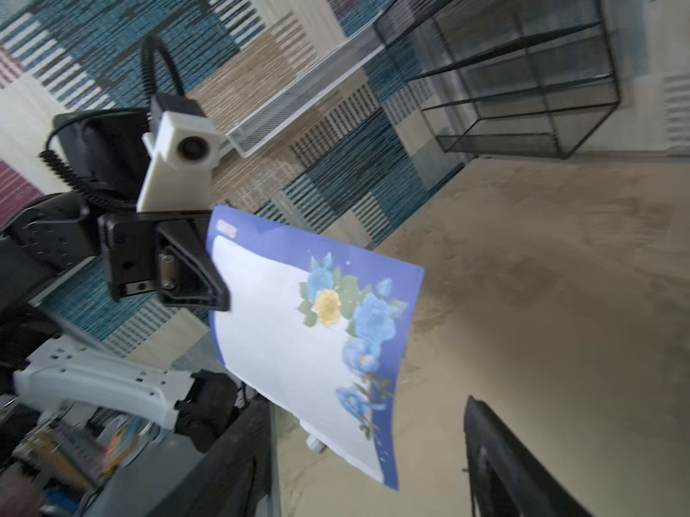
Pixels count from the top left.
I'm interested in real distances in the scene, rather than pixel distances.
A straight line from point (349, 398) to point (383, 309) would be 4.8 centimeters long.
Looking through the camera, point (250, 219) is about 19.1 centimeters away.
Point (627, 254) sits 32.8 centimeters from the camera.
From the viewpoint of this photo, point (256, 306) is 18.8 centimeters away.
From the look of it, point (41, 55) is 55.5 centimeters from the camera.
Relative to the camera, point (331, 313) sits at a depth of 15.1 centimeters.
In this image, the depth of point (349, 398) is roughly 14.5 centimeters.
